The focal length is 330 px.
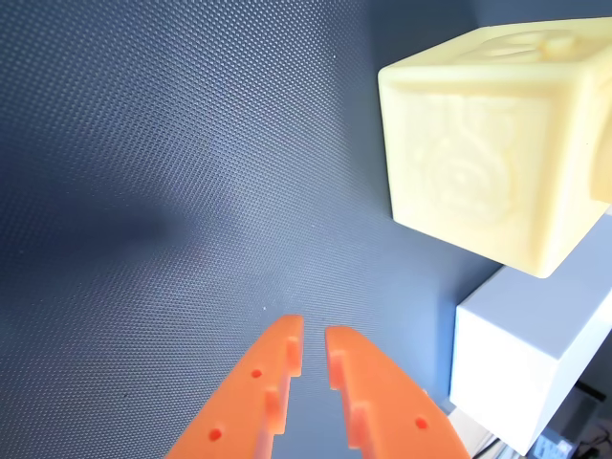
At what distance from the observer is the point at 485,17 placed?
19.9 cm

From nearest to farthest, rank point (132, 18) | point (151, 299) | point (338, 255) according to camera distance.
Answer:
1. point (132, 18)
2. point (151, 299)
3. point (338, 255)

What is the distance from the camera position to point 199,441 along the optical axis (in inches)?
3.25

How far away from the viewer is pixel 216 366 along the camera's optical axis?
18.6cm

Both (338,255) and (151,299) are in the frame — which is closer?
(151,299)

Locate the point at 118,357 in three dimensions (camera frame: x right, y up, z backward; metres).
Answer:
(-0.085, -0.056, -0.151)

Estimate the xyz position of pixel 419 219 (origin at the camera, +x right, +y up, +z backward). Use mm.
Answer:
(68, 9, -197)

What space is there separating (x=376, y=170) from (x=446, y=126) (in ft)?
0.168

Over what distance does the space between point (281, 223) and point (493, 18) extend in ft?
0.602

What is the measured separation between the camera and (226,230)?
0.516ft

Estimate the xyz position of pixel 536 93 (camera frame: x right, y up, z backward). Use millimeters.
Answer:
(82, 49, -116)

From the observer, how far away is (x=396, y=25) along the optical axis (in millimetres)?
167

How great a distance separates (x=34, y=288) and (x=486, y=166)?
0.187m

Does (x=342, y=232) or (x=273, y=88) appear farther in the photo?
(x=342, y=232)

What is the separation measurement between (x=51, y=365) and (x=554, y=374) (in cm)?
32.8

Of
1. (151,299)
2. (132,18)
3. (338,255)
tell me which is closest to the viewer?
(132,18)

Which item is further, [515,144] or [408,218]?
[408,218]

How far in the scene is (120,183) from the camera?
4.95 inches

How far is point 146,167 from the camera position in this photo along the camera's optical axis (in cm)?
12.9

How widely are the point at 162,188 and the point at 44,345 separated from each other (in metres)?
0.078

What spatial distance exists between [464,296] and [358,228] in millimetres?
181

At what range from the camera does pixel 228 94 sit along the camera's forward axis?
135 mm

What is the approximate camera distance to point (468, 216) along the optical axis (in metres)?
0.167
